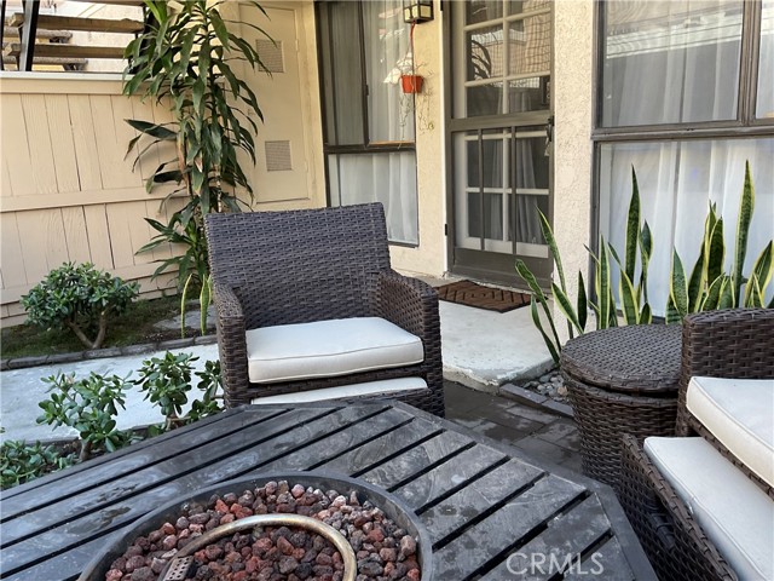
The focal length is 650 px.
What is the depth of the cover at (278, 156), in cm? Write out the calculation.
Opposite edges: (277, 140), (277, 171)
Actual size ≈ 27.1 cm
Size in the image = 171 - 140 = 31 px
Distance from the camera = focal length · actual size / size in the image = 650 · 27.1 / 31 = 568.2 cm
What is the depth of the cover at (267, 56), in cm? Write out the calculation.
Opposite edges: (269, 40), (269, 72)
Actual size ≈ 27.0 cm
Size in the image = 72 - 40 = 32 px
Distance from the camera = focal length · actual size / size in the image = 650 · 27.0 / 32 = 548.4 cm
